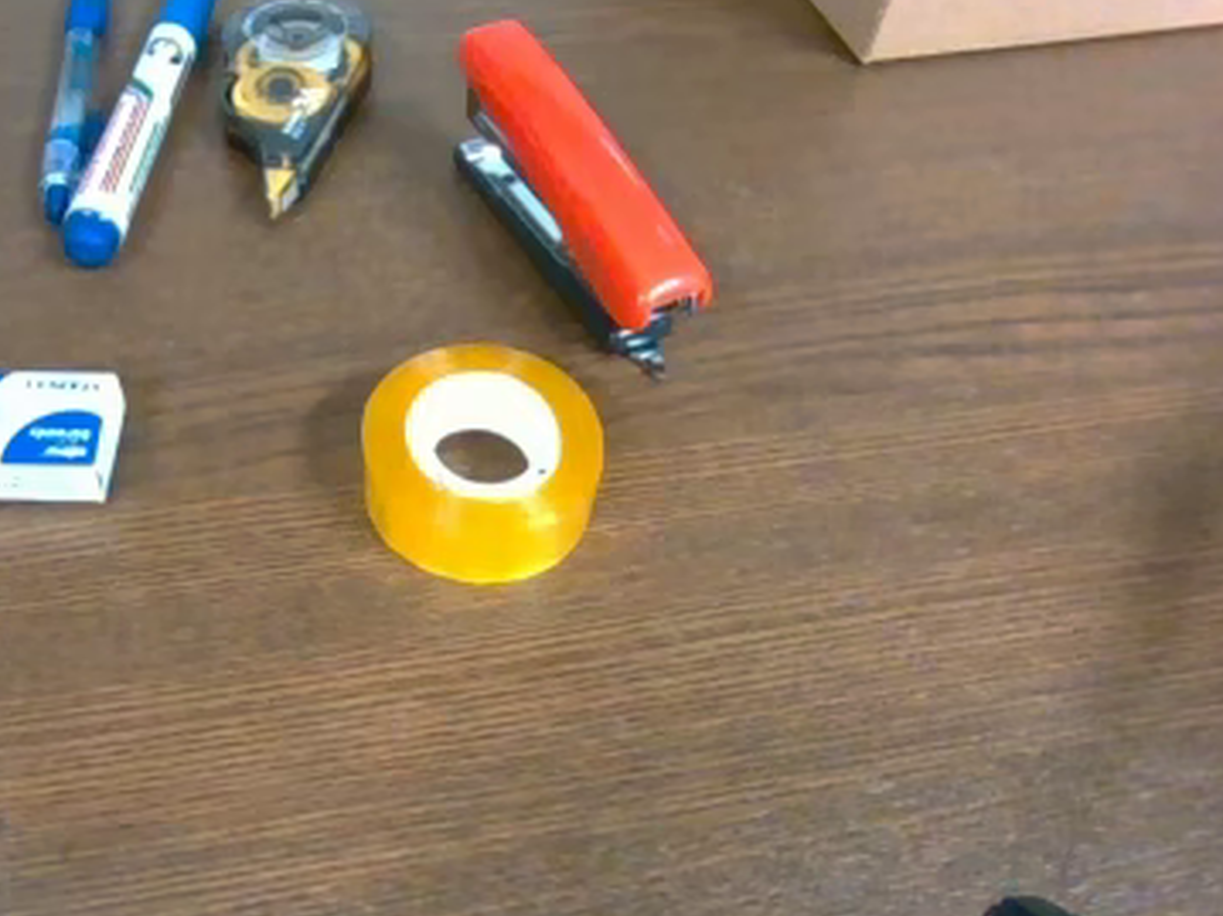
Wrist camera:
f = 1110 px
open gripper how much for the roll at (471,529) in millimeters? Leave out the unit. 51
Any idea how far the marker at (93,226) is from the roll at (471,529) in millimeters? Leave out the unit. 137
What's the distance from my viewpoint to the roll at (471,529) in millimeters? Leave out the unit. 236
